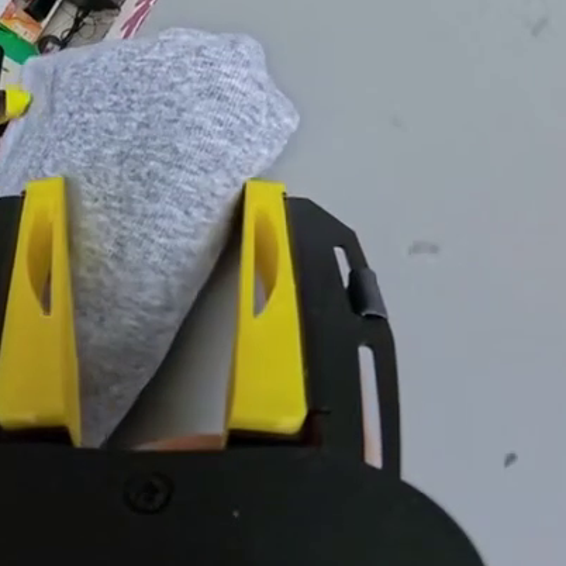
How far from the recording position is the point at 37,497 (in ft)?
0.15

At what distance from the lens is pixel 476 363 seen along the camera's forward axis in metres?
0.11

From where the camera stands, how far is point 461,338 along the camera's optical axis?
0.373 ft

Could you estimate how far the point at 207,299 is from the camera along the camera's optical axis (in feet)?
0.52

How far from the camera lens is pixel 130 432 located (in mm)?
161

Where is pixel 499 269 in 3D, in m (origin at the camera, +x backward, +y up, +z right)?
(-0.112, 0.001, 0.063)

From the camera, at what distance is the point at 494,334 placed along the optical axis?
0.358 ft

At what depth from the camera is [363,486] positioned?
59 mm

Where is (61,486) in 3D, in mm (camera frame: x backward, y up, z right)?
(-46, -30, -28)

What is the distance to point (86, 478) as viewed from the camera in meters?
0.05

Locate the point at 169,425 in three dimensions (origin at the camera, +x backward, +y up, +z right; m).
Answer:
(-0.151, -0.058, -0.041)

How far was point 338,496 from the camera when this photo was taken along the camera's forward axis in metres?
0.06
